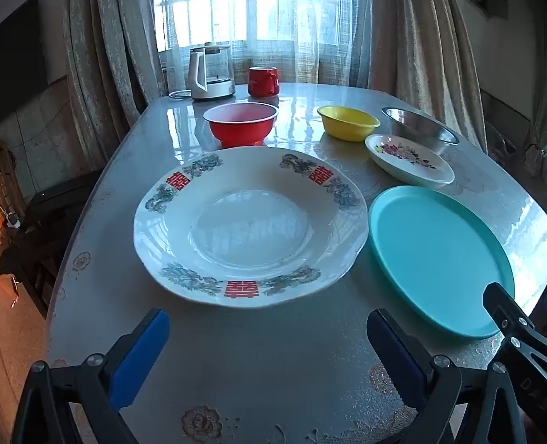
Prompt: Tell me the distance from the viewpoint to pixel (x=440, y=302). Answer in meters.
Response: It's about 0.161 meters away.

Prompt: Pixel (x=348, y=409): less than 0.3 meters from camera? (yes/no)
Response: Yes

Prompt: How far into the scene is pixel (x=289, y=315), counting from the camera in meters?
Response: 0.162 meters, roughly.

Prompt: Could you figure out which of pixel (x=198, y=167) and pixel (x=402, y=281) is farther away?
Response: Pixel (x=198, y=167), it's more distant.

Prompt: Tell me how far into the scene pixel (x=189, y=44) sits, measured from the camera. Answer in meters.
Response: Depth: 1.026 meters.

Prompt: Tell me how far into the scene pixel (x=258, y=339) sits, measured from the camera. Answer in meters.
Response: Estimated at 0.147 meters.

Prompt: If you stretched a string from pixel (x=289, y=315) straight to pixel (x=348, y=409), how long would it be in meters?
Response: 0.081 meters

